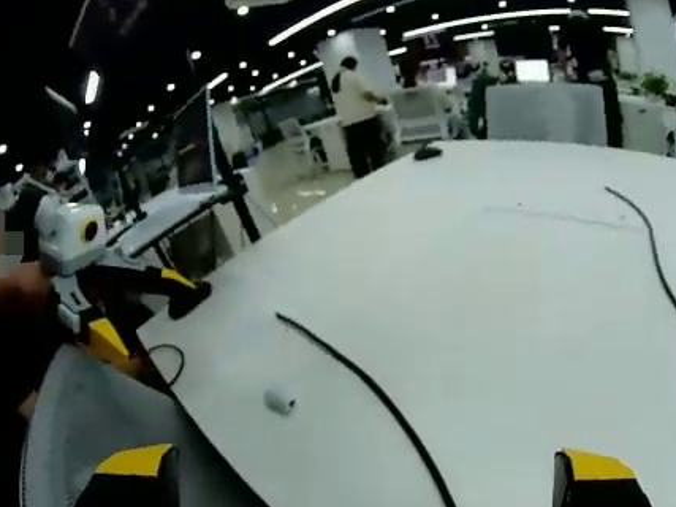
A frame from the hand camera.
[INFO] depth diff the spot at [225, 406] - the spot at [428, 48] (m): -2.6
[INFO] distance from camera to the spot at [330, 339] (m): 0.4
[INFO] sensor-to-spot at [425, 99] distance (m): 2.6
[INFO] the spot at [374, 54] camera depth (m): 5.1
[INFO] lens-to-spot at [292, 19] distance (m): 4.2
